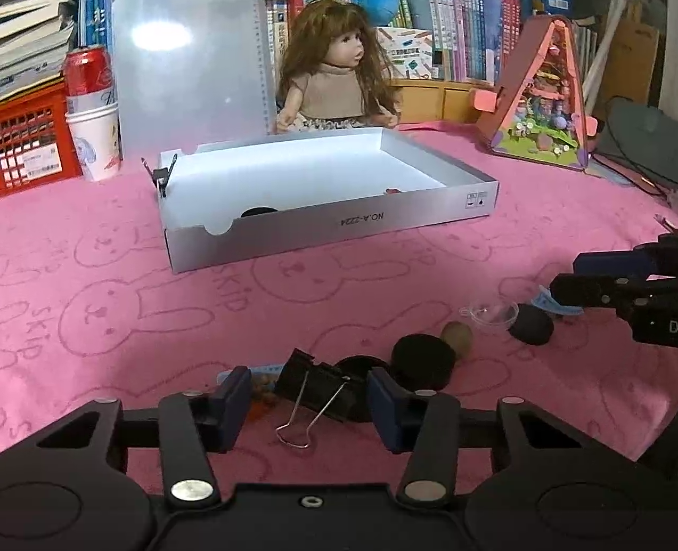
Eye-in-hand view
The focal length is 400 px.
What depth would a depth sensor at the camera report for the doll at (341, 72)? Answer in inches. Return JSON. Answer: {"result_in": 20.2}
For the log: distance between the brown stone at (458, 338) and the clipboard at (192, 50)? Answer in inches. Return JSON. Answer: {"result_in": 19.7}
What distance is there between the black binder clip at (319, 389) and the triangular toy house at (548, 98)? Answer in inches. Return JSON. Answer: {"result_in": 23.4}
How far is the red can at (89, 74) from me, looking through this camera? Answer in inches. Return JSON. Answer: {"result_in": 14.3}
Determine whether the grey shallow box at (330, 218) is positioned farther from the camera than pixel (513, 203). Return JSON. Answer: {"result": false}
